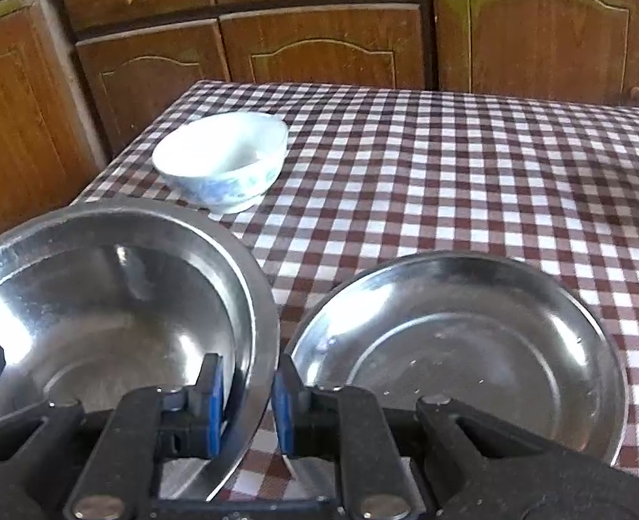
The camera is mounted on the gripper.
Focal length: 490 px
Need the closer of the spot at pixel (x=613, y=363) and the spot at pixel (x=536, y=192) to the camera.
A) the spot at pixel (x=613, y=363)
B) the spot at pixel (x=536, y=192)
A)

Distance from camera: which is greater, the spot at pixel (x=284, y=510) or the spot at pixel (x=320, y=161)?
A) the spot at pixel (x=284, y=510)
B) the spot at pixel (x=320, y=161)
B)

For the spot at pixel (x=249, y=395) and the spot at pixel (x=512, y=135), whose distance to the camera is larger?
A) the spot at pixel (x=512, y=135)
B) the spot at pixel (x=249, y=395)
A)

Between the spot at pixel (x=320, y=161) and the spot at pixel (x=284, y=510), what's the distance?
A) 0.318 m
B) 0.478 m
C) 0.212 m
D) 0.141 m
B)

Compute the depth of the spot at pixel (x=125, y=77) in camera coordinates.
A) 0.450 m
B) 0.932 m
B)

